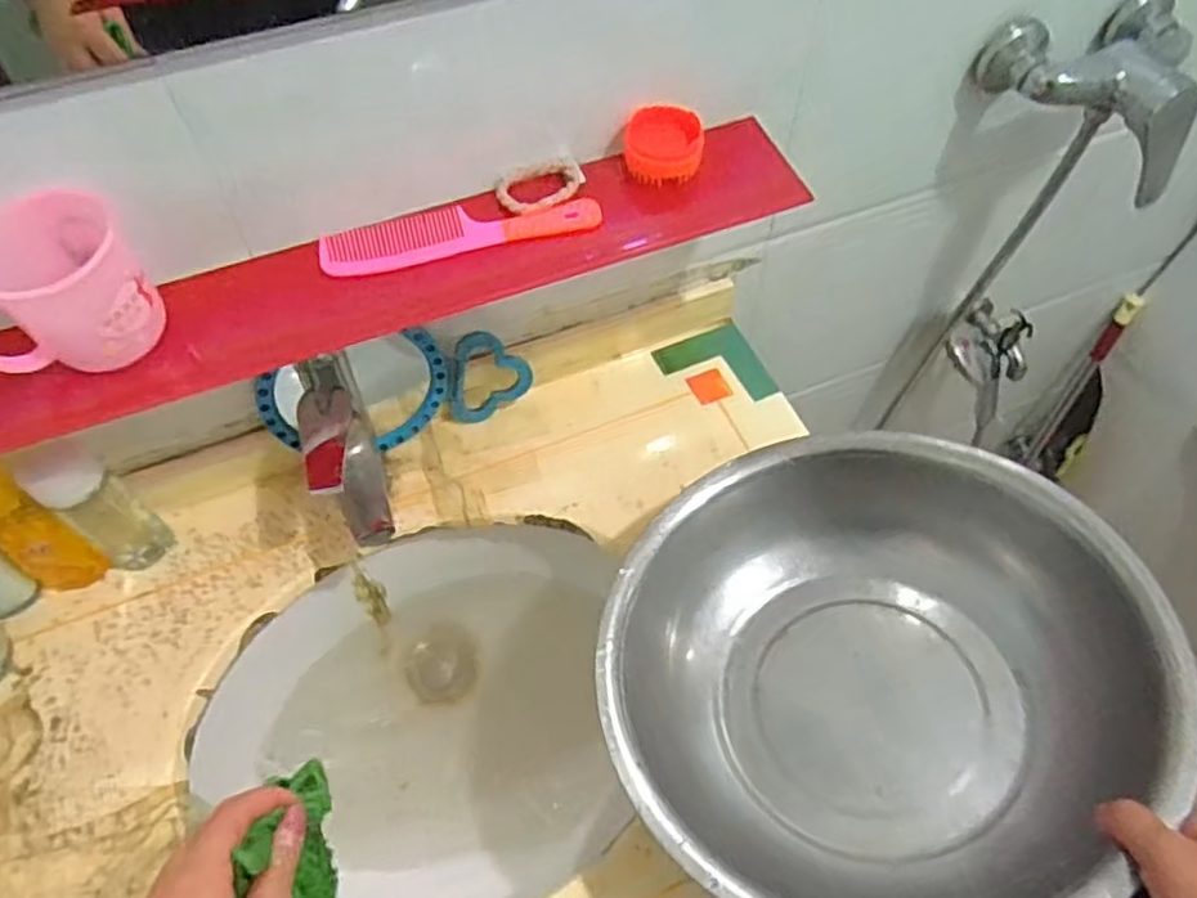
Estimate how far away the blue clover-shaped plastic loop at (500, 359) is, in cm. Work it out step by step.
Endpoints: (477, 330), (477, 423)
True size ≈ 8.6 cm
Size in the image = 423 - 330 = 93 px
Focal length ≈ 810 px
Depth = focal length × true size / size in the image = 810 × 8.6 / 93 = 74.9 cm
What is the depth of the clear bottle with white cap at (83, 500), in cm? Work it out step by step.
Endpoints: (31, 450), (161, 559)
True size ≈ 13.9 cm
Size in the image = √((161 - 31)² + (559 - 450)²) = 170 px
Depth = focal length × true size / size in the image = 810 × 13.9 / 170 = 66.2 cm
